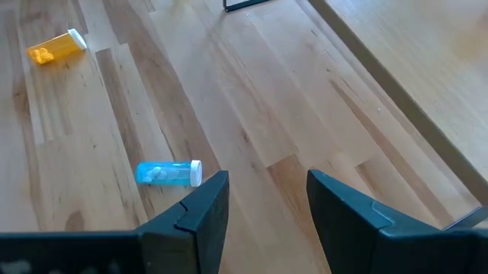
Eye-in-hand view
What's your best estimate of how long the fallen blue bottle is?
Lengthwise, the fallen blue bottle comes in at around 6.7 centimetres.

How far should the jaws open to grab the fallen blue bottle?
In reality, the fallen blue bottle is 2.4 centimetres wide.

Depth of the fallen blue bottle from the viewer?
Measured from the camera, the fallen blue bottle is 24.9 centimetres away.

